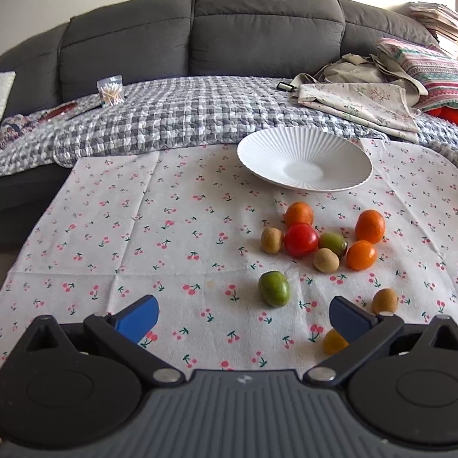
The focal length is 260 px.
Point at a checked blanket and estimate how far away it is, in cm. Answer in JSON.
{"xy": [177, 115], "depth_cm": 48.9}
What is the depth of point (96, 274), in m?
0.273
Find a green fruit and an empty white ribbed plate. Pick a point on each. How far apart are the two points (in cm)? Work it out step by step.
Green fruit: at (275, 288), depth ≈ 23.7 cm
Empty white ribbed plate: at (304, 163), depth ≈ 43.9 cm
Offset in the image plane ≈ 19.1 cm
Depth offset = 43.9 − 23.7 = 20.2 cm
Straight-line distance = √(offset in the image plane² + depth offset²) = √(19.1² + 20.2²) = 27.8 cm
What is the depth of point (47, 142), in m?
0.472
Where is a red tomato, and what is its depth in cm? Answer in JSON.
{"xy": [301, 239], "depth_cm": 28.1}
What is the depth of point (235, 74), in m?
0.830
